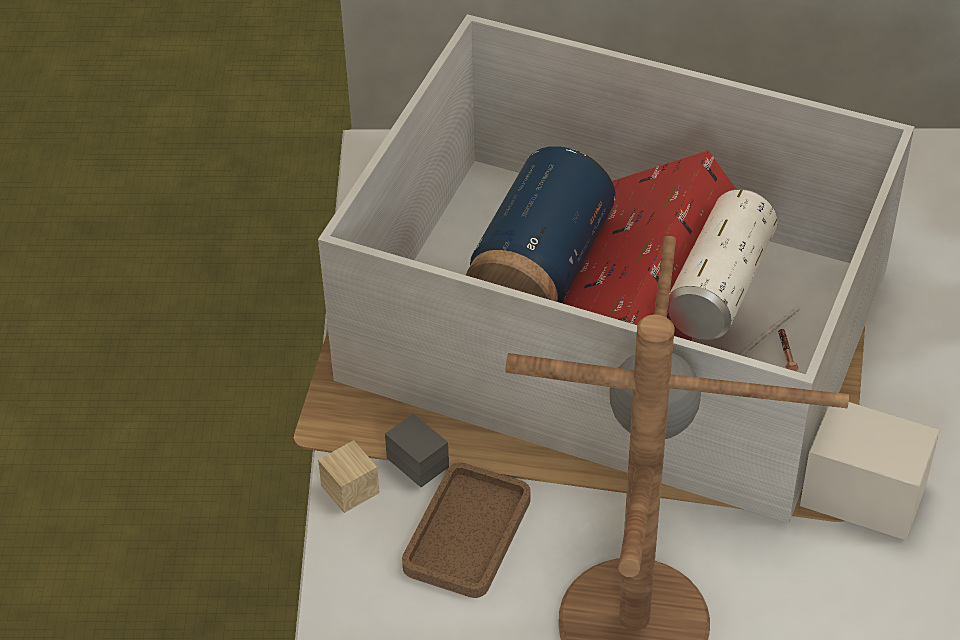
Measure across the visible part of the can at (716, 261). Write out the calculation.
Physical size ≈ 5.1 cm
Endpoints: (692, 249), (751, 279)
Size in pixels = sqrt((751 - 692)^2 + (279 - 249)^2) = 66 px
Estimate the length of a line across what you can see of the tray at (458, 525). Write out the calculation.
Physical size ≈ 7.4 cm
Endpoints: (426, 510), (507, 548)
Size in pixels = sqrt((507 - 426)^2 + (548 - 510)^2) = 89 px
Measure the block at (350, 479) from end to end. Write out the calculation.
Physical size ≈ 4.7 cm
Endpoints: (334, 451), (363, 501)
Size in pixels = sqrt((363 - 334)^2 + (501 - 451)^2) = 58 px
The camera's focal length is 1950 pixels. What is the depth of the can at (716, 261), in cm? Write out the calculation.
Distance = focal length * physical size / size in pixels = 1950 * 5.1 / 66 = 150.7 cm
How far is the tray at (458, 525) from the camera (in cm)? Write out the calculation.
Distance = focal length * physical size / size in pixels = 1950 * 7.4 / 89 = 162.1 cm
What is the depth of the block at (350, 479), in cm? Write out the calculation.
Distance = focal length * physical size / size in pixels = 1950 * 4.7 / 58 = 158.0 cm
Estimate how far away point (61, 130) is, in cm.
326.0
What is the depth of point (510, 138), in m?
1.79
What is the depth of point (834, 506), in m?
1.53
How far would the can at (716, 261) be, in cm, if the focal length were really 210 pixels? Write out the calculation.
Distance = focal length * physical size / size in pixels = 210 * 5.1 / 66 = 16.2 cm
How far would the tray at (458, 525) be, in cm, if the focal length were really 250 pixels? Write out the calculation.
Distance = focal length * physical size / size in pixels = 250 * 7.4 / 89 = 20.8 cm
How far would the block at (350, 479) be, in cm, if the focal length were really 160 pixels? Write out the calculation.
Distance = focal length * physical size / size in pixels = 160 * 4.7 / 58 = 13.0 cm
